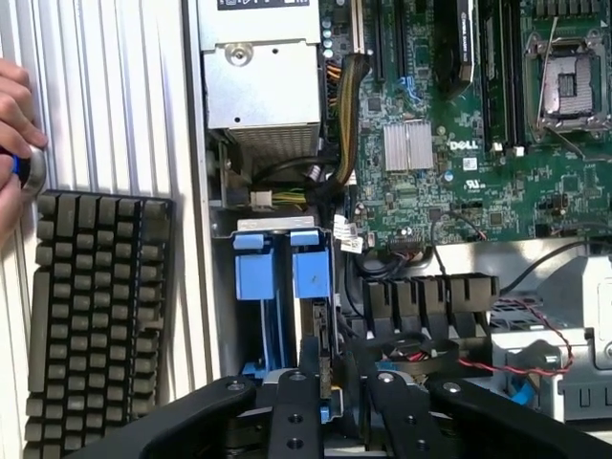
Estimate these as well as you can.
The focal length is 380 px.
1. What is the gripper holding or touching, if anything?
The gripper is over the lower part of the open computer, but it isn't clear from this view whether it is holding or touching anything.
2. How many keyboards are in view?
There is one keyboard.
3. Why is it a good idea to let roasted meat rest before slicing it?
Resting helps the meat keep more of its juices when it is cut.
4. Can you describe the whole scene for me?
An opened desktop computer lies on its side, showing a green circuit board, a metal box and some cables. A dark keyboard sits to its left on a ridged, light-coloured surface, with part of a person's hand nearby. Black gripper parts reach in from the bottom of the view.
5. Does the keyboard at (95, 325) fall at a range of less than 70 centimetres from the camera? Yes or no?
Yes.
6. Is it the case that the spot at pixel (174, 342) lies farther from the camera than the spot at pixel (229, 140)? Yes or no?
Yes.
